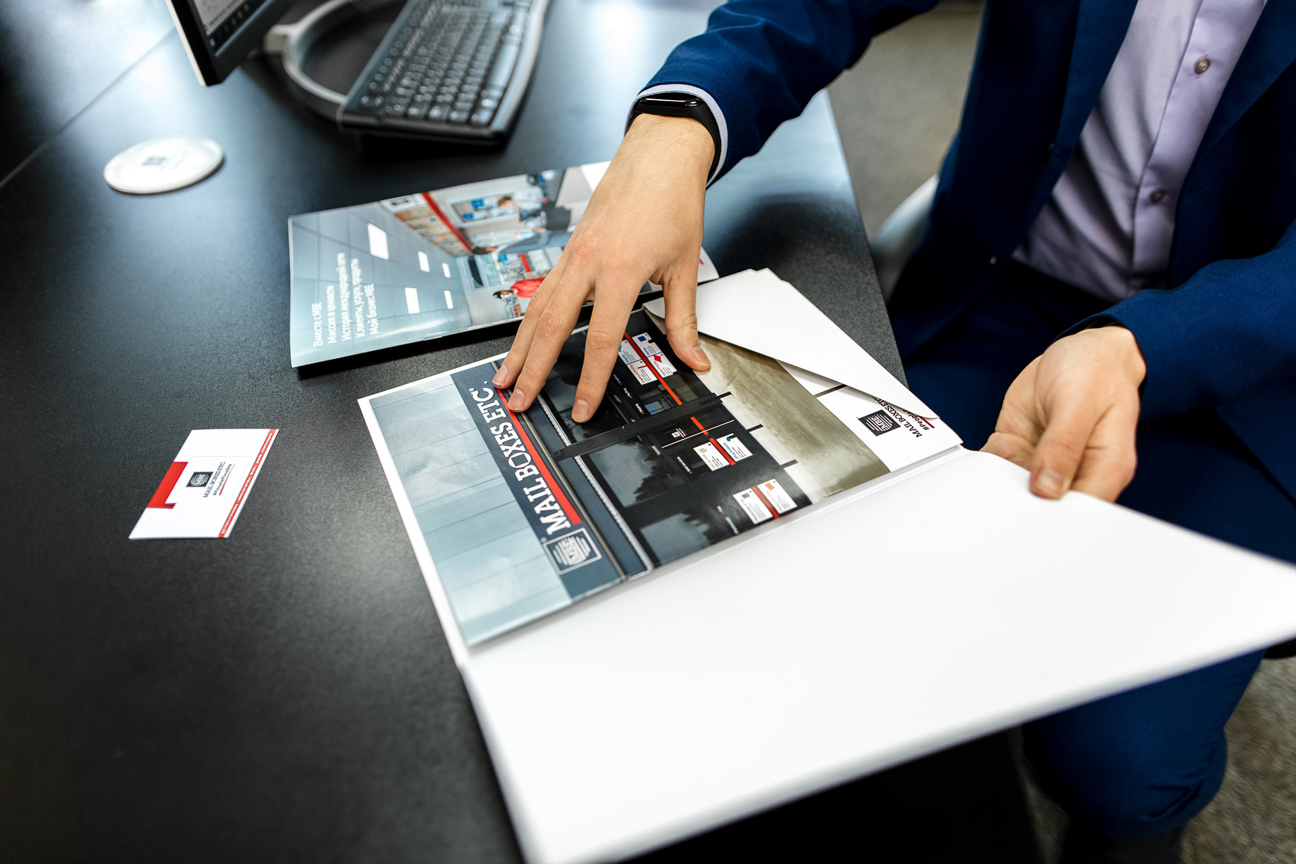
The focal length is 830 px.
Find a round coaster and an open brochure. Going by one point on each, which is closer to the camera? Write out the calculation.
Round coaster: pixel (163, 165), depth ≈ 65.4 cm
Open brochure: pixel (625, 463), depth ≈ 41.7 cm
Depths: 41.7 < 65.4
Answer: open brochure
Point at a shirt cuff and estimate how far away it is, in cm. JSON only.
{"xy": [709, 106], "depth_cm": 53.5}
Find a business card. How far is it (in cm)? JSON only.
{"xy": [205, 484], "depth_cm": 43.0}
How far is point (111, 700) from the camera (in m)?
0.358
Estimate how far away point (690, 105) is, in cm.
53.3
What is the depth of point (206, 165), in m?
0.655
